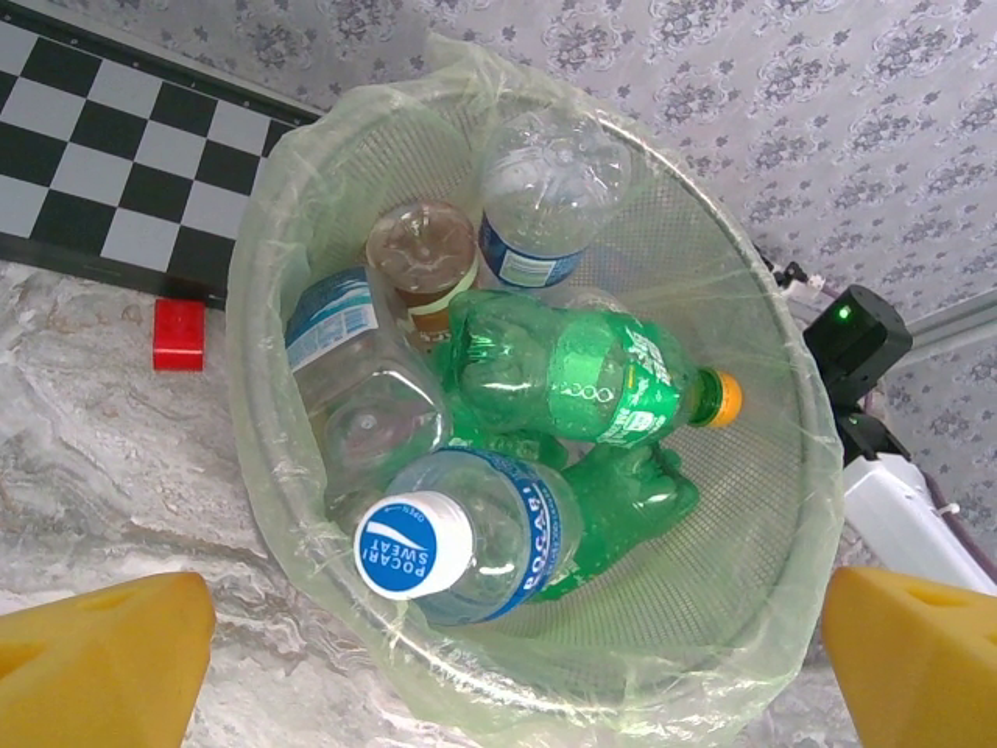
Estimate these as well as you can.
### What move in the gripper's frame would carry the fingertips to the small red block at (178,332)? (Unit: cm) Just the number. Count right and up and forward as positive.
[-23.8, -8.7, +33.1]

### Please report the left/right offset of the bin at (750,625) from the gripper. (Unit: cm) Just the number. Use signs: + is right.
+9.2

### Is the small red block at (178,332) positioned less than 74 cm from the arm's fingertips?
yes

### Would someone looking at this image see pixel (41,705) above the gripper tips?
no

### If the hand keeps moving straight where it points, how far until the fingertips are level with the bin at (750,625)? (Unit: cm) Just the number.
10.3

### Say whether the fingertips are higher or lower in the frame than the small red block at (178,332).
lower

